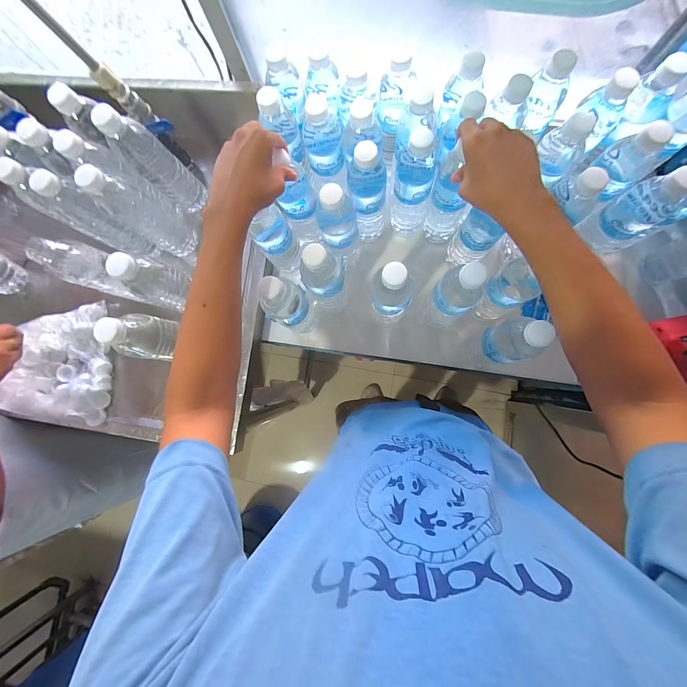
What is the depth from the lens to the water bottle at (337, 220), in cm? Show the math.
Opposite edges: (326, 183), (351, 266)
Actual size across the view ≈ 14.1 cm
Size in the image = √((351 − 326)² + (266 − 183)²) = 87 px
Focal length ≈ 300 px
Depth = focal length × actual size ÷ size in the image = 300 × 14.1 ÷ 87 = 48.6 cm
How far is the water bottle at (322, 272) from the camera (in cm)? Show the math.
Opposite edges: (321, 244), (326, 308)
Actual size across the view ≈ 10.4 cm
Size in the image = √((326 − 321)² + (308 − 244)²) = 64 px
Depth = focal length × actual size ÷ size in the image = 300 × 10.4 ÷ 64 = 48.8 cm
